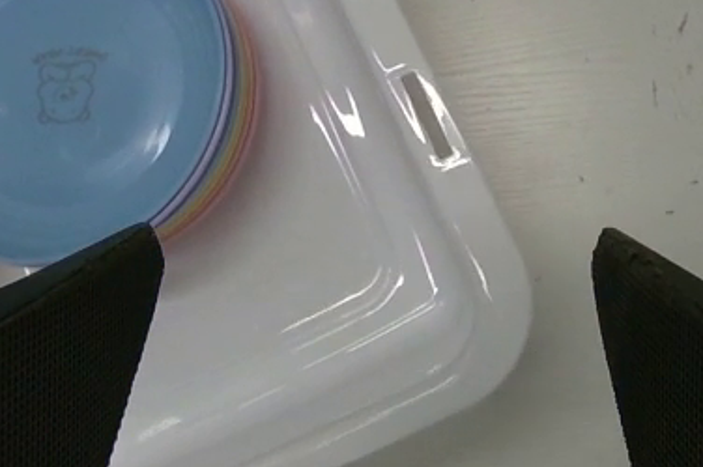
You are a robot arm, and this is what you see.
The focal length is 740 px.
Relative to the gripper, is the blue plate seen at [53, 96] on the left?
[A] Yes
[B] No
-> A
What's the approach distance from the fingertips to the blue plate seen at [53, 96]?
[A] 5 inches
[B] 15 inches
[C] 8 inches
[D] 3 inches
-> C
